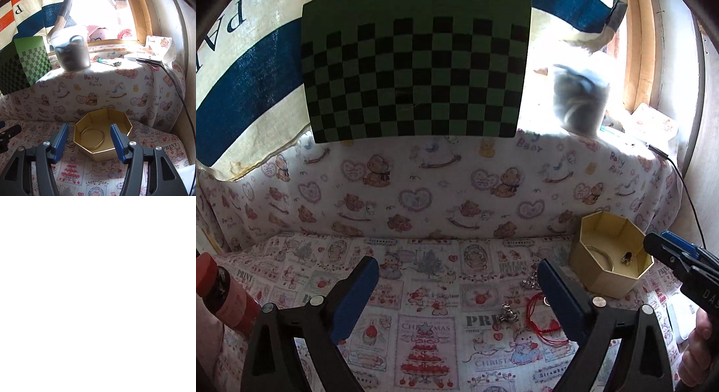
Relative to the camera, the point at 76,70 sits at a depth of 0.200 meters.
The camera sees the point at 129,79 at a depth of 0.182 meters.
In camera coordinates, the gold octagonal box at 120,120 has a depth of 0.225 meters.
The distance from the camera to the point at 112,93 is 0.203 meters.
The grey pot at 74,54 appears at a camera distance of 0.181 meters.
